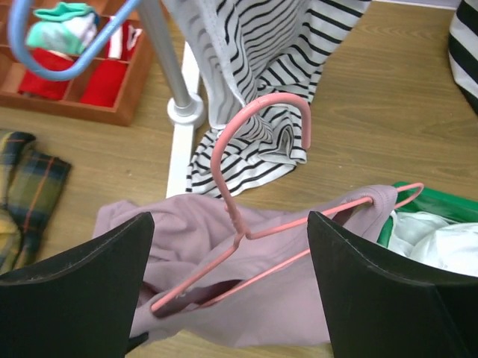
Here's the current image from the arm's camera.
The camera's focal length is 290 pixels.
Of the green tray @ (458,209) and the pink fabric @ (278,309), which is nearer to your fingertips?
The pink fabric.
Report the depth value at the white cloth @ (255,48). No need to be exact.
About 324 millimeters.
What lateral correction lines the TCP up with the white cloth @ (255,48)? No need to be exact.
Right by 24 millimeters.
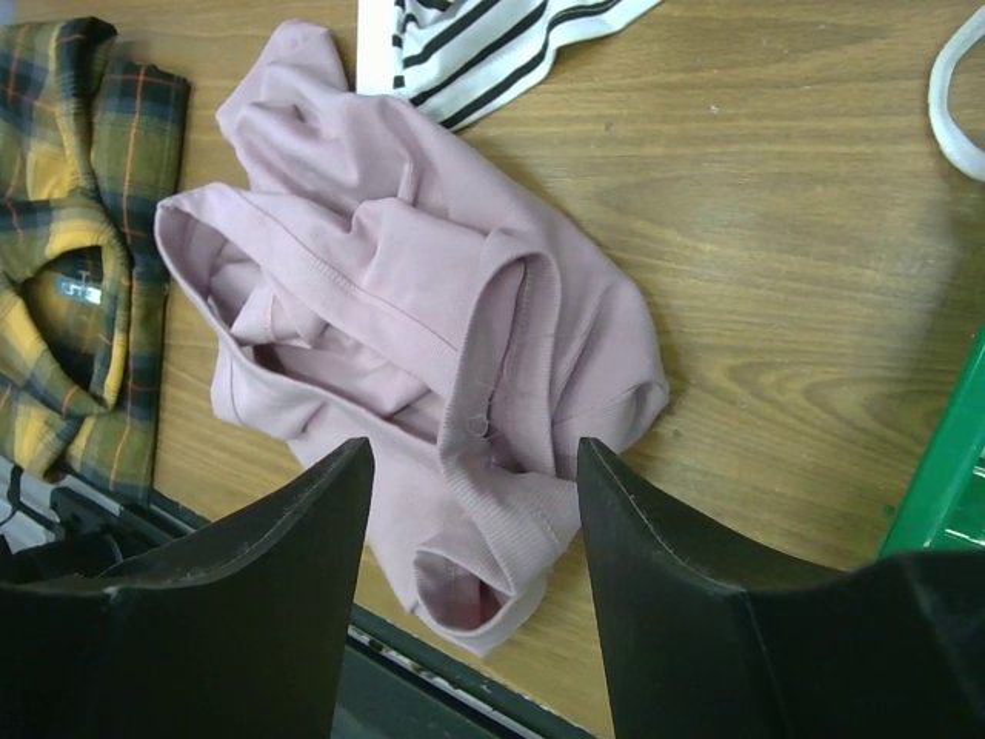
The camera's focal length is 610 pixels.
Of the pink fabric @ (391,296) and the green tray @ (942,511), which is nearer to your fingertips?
The green tray.
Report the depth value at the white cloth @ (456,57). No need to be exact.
About 283 millimeters.
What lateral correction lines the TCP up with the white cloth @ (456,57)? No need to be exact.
Left by 11 millimeters.
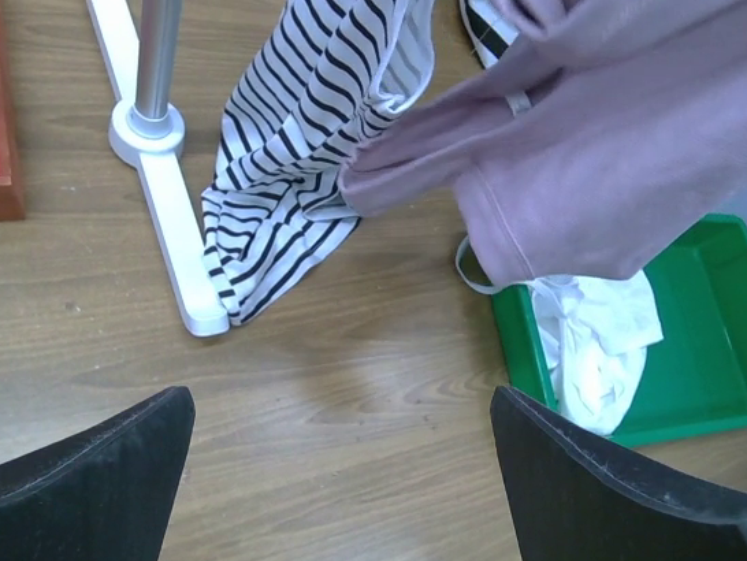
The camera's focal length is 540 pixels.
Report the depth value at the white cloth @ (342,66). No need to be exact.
About 314 millimeters.
